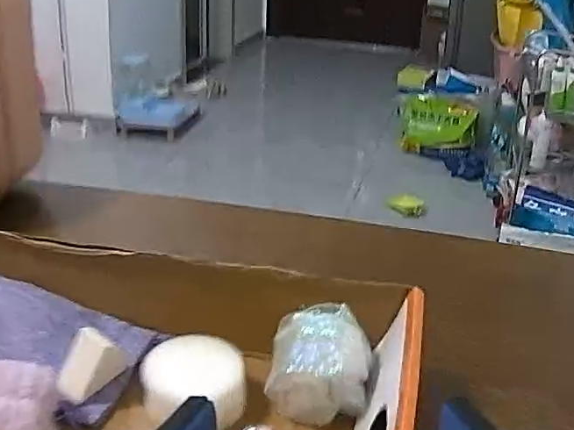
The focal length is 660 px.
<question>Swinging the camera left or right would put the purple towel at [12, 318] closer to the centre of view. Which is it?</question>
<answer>Left.</answer>
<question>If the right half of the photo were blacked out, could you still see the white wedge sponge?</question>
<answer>Yes.</answer>
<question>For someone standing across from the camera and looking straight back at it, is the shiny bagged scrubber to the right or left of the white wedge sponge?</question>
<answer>Left.</answer>
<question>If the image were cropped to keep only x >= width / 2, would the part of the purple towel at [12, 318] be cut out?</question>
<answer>Yes.</answer>
